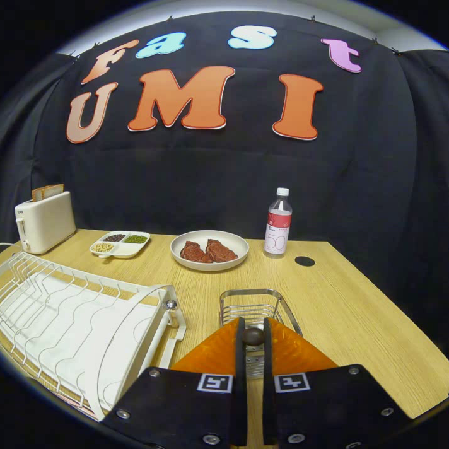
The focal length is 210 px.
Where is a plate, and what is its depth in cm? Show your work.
Position in the image: (231, 240)
Opposite edges: (170, 250), (248, 250)
Size in the image = 248 − 170 = 78 px
True size ≈ 18.9 cm
Distance = focal length × true size / size in the image = 210 × 18.9 / 78 = 50.9 cm
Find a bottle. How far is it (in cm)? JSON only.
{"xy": [279, 222], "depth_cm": 47.7}
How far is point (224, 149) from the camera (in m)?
0.577
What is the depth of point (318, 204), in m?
0.662
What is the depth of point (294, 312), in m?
0.314
